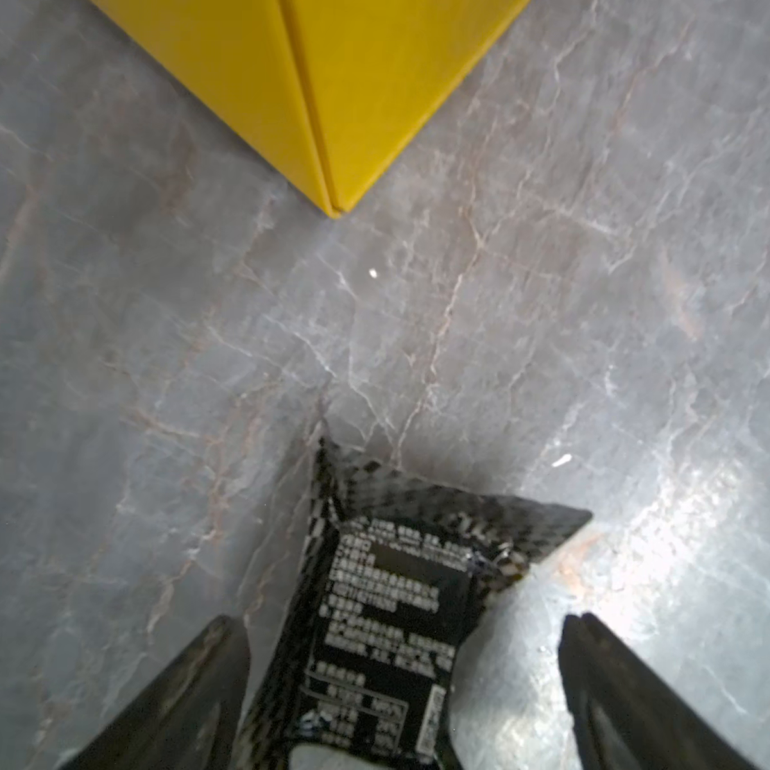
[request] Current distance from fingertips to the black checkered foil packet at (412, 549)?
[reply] Approx. 0.016m.
